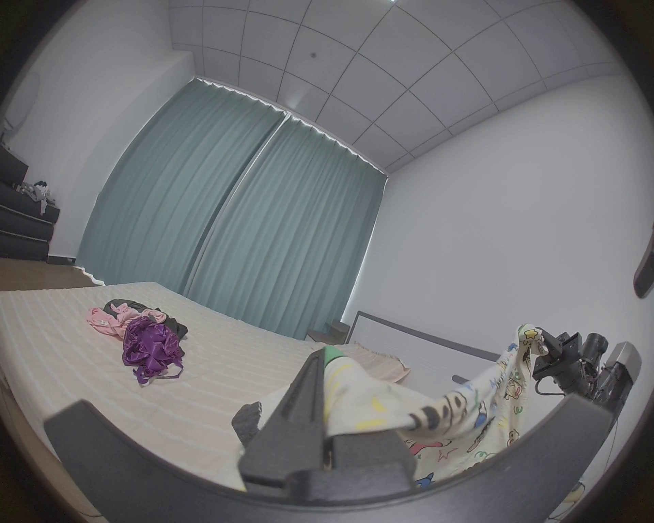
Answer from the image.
what is distance of the point at <416, 208> to the camera
(in centimetres)
That's 164 centimetres.
How far off is the point at <186, 267> from whoever took this picture? (in centimetres)
Roughly 143 centimetres from the viewpoint.
Which has the lower depth value, the point at <414, 150> or the point at <383, 115>?
The point at <383, 115> is closer.
Q: distance between the point at <304, 102> and the point at <414, 150>? (in centimetres)
They're about 151 centimetres apart.
From the camera, how far is the point at <304, 102>? (in centimetres)
Roughly 169 centimetres.
If I drew a straight line from the point at <186, 267> to the point at <383, 115>, how long would it be? (in centimetres)
263 centimetres or so.
Which of the point at <241, 231> and the point at <350, 270> is at the greater distance from the camera?
It's the point at <350, 270>.
